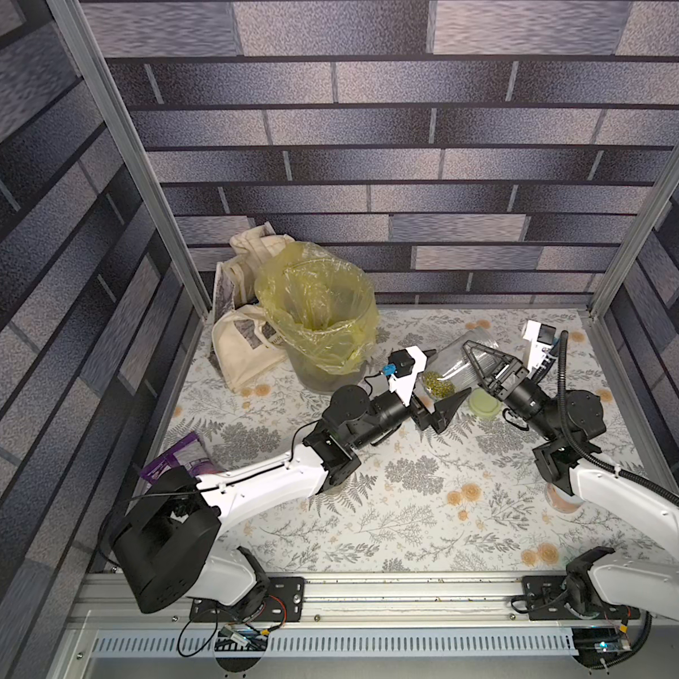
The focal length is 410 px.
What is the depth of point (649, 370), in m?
1.04
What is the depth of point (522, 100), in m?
0.85
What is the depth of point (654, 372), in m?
1.02
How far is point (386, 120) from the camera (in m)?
0.87
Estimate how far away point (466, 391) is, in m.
0.66
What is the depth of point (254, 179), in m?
0.97
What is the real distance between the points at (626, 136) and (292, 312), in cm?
84.2
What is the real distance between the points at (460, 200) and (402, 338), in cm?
39.5
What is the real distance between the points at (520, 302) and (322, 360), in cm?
69.7
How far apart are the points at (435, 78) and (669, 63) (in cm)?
44.7
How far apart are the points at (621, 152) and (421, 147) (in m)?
0.45
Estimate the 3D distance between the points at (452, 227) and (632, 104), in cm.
44.6
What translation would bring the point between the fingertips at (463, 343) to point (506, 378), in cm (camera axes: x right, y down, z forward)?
5.3, 5.3, -6.2
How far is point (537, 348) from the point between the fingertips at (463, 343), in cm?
11.8
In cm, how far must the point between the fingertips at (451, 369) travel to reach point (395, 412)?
12.6
